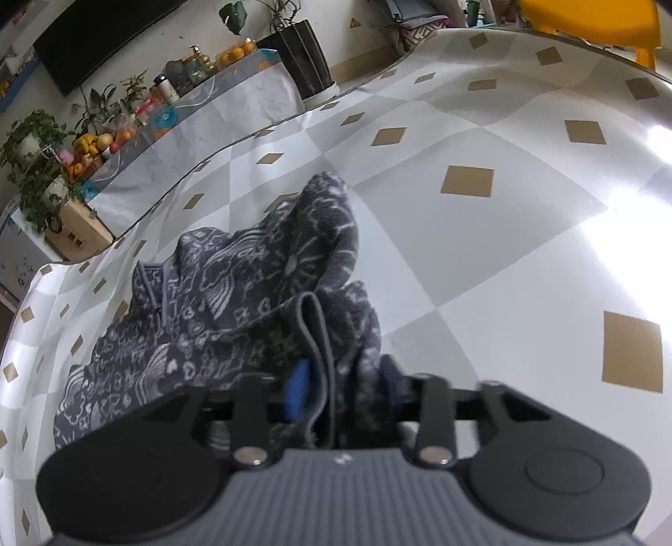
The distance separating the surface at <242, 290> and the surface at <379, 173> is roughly 7.2 in.
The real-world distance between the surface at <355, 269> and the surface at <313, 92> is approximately 57.8 in.
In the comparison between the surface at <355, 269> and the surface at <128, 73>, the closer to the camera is the surface at <355, 269>.
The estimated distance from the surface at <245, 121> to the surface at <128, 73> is 32.3 in.
